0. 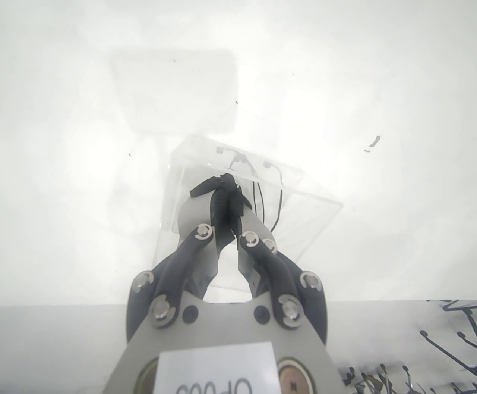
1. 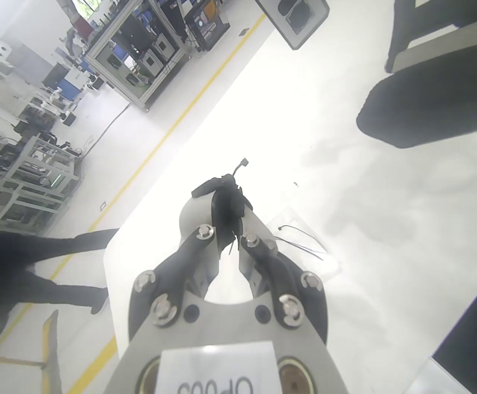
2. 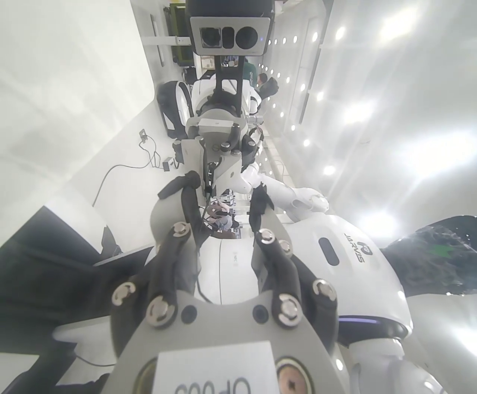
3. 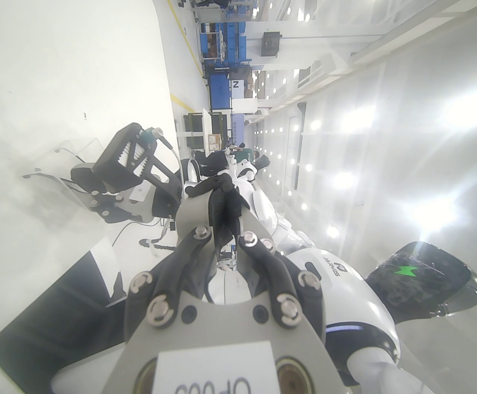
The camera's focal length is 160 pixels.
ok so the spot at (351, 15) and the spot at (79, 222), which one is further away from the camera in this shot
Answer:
Of the pair the spot at (351, 15) and the spot at (79, 222), the one farther out is the spot at (351, 15).
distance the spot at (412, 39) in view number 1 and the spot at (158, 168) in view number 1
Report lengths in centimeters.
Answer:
The estimated distance from the spot at (158, 168) in view number 1 to the spot at (412, 39) in view number 1 is 209.0 centimetres.
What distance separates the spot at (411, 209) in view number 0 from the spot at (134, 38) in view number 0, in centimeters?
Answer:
The direct distance between the spot at (411, 209) in view number 0 and the spot at (134, 38) in view number 0 works out to 23.9 centimetres.
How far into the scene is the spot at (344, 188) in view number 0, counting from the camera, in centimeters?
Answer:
The spot at (344, 188) in view number 0 is at a depth of 13.4 centimetres.
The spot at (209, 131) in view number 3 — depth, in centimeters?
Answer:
The spot at (209, 131) in view number 3 is at a depth of 268.1 centimetres.
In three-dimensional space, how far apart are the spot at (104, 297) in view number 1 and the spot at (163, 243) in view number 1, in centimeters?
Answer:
From the spot at (104, 297) in view number 1 to the spot at (163, 243) in view number 1 it is 170.6 centimetres.
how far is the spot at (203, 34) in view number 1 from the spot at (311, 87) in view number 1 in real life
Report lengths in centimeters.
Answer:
The actual distance between the spot at (311, 87) in view number 1 and the spot at (203, 34) in view number 1 is close to 299.2 centimetres.
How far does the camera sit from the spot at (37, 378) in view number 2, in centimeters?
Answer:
The z-distance from the camera to the spot at (37, 378) in view number 2 is 47.3 centimetres.
